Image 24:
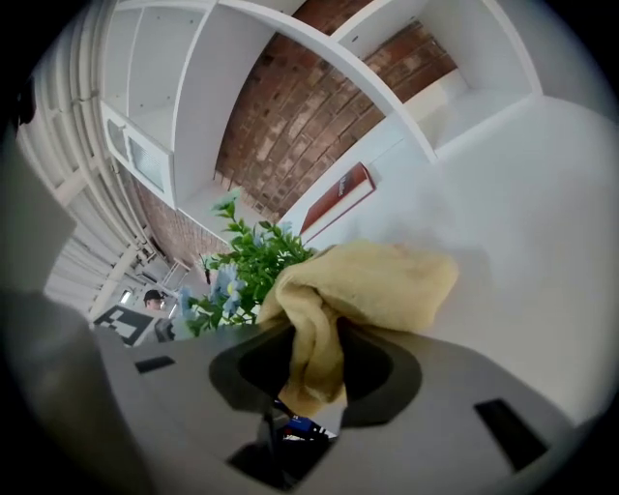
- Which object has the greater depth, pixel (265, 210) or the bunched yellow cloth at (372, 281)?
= pixel (265, 210)
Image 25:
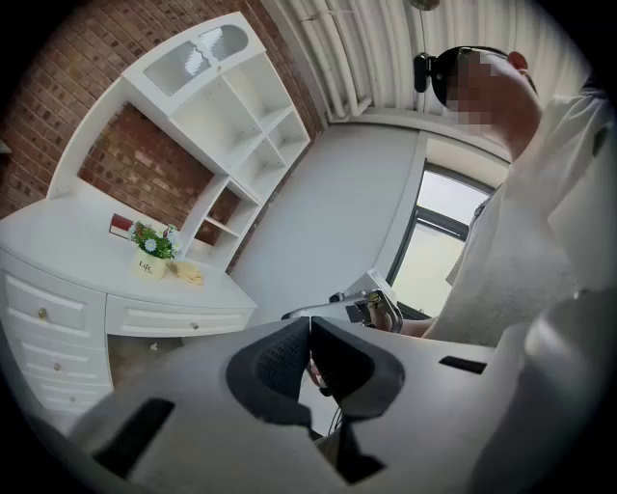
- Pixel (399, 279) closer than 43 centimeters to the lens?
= No.
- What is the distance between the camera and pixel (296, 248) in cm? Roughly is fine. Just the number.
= 110
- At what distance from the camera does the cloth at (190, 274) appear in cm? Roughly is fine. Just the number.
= 50
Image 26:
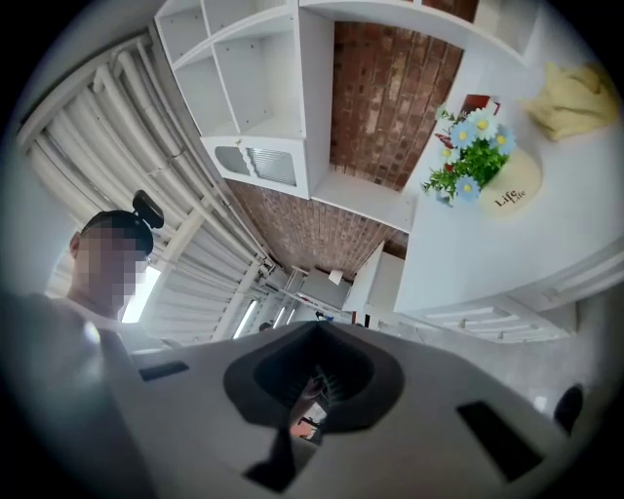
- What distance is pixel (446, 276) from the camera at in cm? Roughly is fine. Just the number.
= 29
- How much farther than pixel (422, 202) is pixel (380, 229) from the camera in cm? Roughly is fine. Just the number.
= 59
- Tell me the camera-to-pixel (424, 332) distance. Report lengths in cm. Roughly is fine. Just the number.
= 109
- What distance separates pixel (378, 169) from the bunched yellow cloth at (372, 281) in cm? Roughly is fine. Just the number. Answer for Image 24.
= 37
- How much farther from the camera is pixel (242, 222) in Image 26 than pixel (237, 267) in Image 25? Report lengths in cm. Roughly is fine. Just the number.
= 73
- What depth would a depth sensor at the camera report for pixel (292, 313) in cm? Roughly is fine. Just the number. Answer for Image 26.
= 426
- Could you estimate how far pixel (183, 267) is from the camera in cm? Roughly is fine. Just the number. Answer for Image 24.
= 233
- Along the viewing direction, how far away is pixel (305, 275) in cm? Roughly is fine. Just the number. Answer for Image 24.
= 10
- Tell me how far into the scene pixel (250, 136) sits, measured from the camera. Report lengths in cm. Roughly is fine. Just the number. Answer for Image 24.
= 52
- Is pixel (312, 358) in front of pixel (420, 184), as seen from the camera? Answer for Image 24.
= Yes.
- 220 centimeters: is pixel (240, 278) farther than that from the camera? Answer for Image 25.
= No.
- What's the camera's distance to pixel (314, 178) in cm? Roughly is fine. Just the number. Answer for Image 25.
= 130
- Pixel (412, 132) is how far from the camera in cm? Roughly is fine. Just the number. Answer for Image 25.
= 109
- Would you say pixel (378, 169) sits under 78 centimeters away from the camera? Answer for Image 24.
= Yes.
